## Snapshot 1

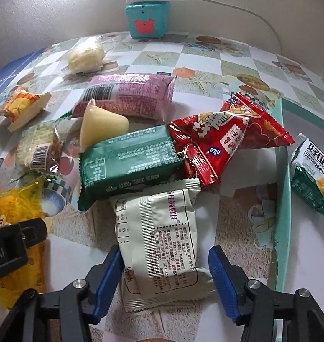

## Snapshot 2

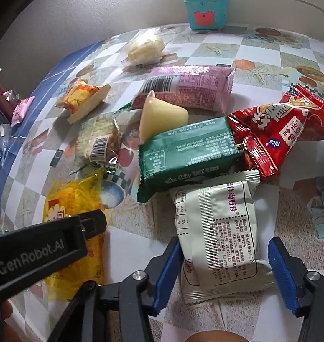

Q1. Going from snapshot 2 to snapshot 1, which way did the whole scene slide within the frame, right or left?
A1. left

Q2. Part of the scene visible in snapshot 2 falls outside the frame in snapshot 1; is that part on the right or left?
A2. left

